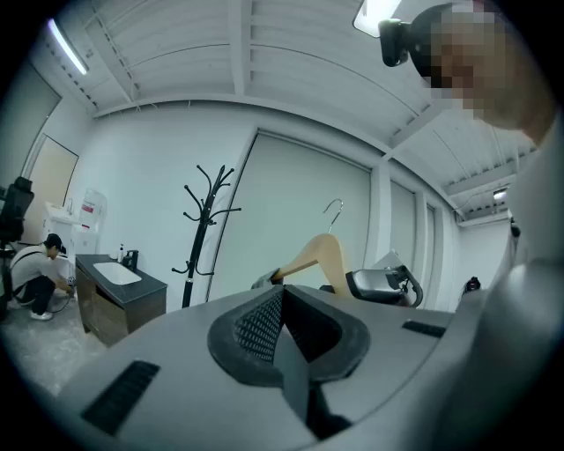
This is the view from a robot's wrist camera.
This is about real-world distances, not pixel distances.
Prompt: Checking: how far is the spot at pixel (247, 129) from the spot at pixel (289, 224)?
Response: 1076 mm

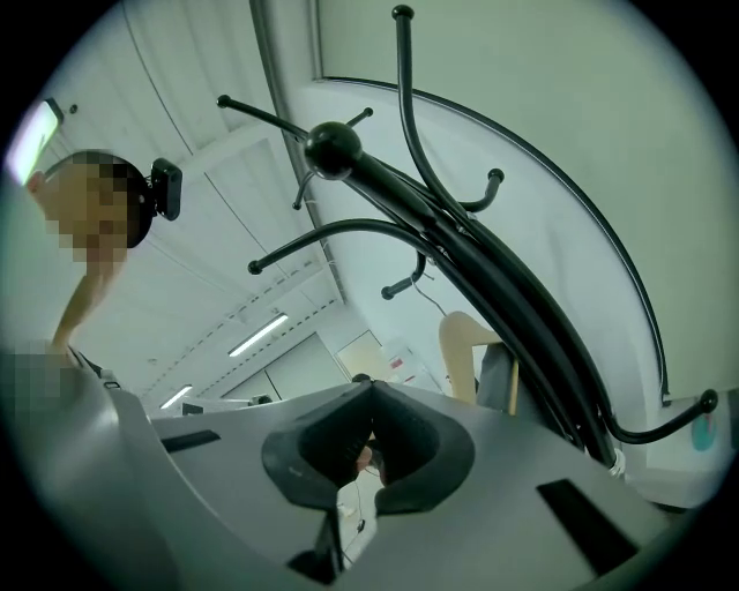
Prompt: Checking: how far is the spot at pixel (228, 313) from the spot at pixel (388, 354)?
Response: 2260 mm

